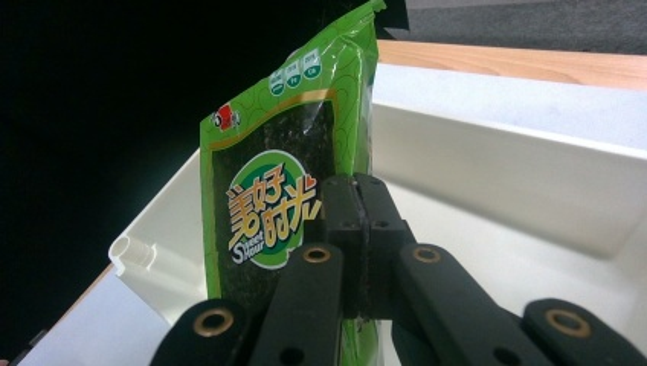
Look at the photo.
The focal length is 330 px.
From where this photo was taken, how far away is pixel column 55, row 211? 82.0 centimetres
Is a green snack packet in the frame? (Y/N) Y
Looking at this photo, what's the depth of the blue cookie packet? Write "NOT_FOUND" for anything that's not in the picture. NOT_FOUND
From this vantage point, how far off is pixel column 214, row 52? 98.4 centimetres
